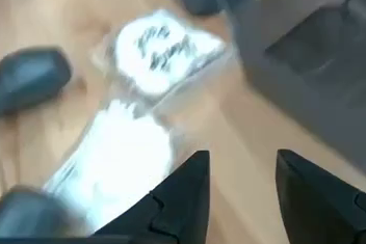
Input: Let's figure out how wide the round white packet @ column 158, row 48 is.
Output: 3in
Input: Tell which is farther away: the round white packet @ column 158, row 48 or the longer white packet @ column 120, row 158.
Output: the round white packet
